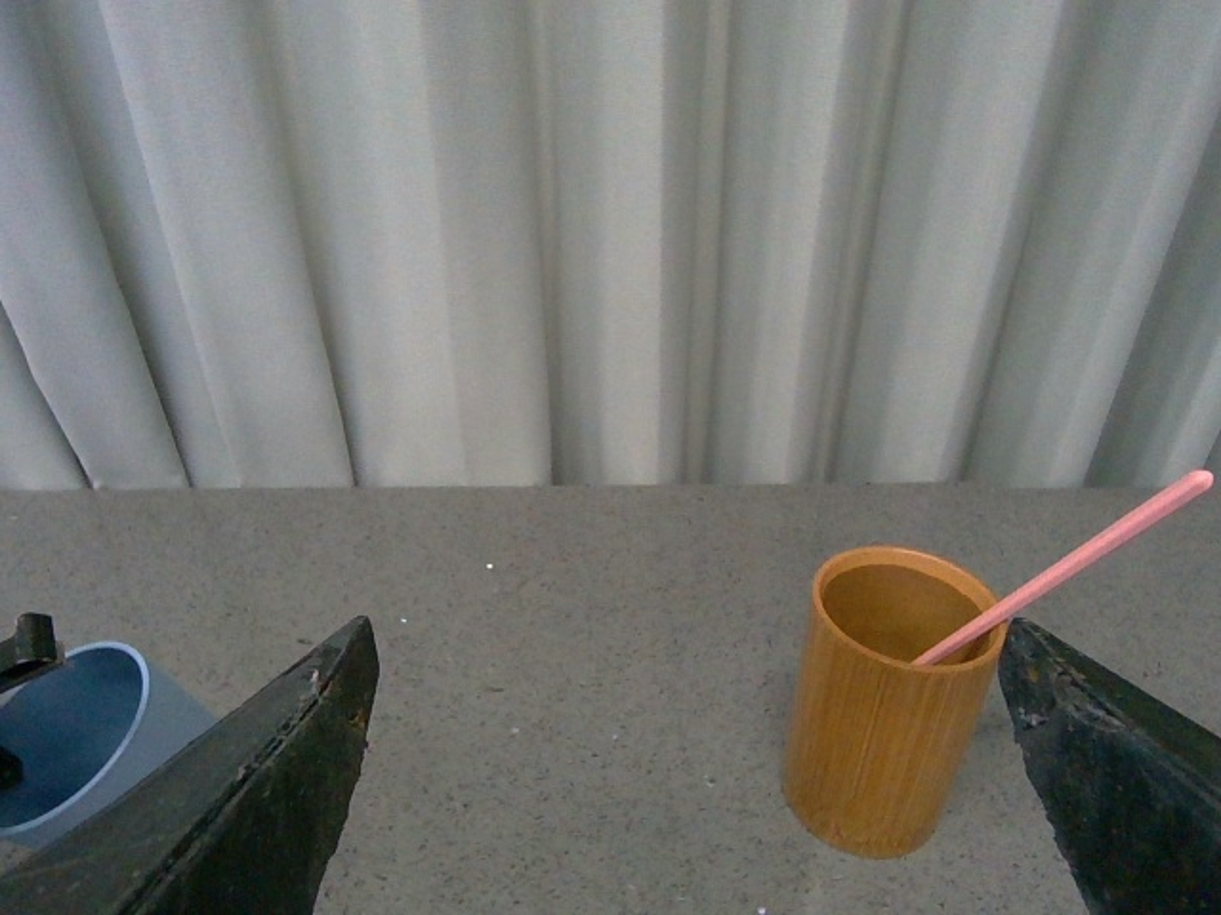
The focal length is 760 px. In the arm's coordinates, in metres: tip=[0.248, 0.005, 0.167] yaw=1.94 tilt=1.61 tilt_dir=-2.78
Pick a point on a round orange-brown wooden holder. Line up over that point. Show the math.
Round orange-brown wooden holder: at (884, 725)
Where the gripper would land: below the picture
Offset right in the picture ≈ 0.103 m
Offset up in the picture ≈ 0.156 m
Picture right, in the arm's axes = (cos(yaw), sin(yaw)) = (cos(1.94), sin(1.94)) = (-0.361, 0.933)
Picture up, in the arm's axes = (-sin(yaw), cos(yaw)) = (-0.933, -0.361)
Move = offset right · picture right + offset up · picture up = 0.103 · (-0.361, 0.933) + 0.156 · (-0.933, -0.361) = (-0.183, 0.040) m
New position = tip + move = (0.248, 0.005) + (-0.183, 0.040) = (0.065, 0.045) m
Length of the move = √((-0.183)² + 0.040²) = 0.187 m
Lined up already (within 0.02 m)? 0.187 ≥ 0.02, so no
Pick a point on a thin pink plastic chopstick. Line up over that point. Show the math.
Thin pink plastic chopstick: at (1036, 586)
Where the gripper would land: below the picture
Offset right in the picture ≈ 0.164 m
Offset up in the picture ≈ 0.174 m
Picture right, in the arm's axes = (cos(yaw), sin(yaw)) = (cos(1.94), sin(1.94)) = (-0.361, 0.933)
Picture up, in the arm's axes = (-sin(yaw), cos(yaw)) = (-0.933, -0.361)
Move = offset right · picture right + offset up · picture up = 0.164 · (-0.361, 0.933) + 0.174 · (-0.933, -0.361) = (-0.222, 0.090) m
New position = tip + move = (0.248, 0.005) + (-0.222, 0.090) = (0.026, 0.095) m
Length of the move = √((-0.222)² + 0.090²) = 0.240 m
Lined up already (within 0.02 m)? 0.240 ≥ 0.02, so no
